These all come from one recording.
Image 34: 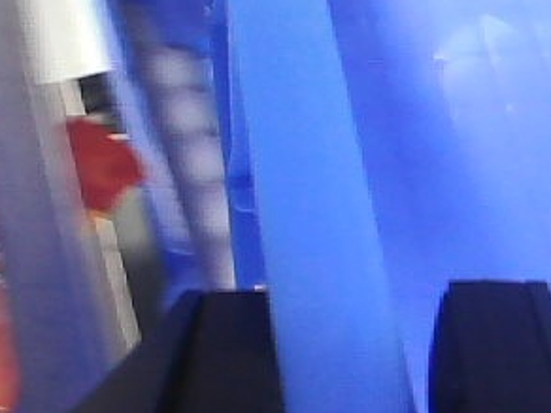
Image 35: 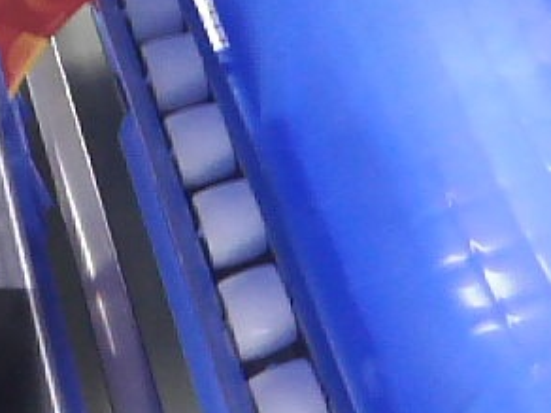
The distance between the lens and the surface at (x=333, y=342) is thirty-one centimetres.
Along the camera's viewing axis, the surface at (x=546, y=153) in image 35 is thirty-four centimetres out.
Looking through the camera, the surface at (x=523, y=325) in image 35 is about thirty-two centimetres away.
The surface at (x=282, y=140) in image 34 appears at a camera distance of fourteen centimetres.
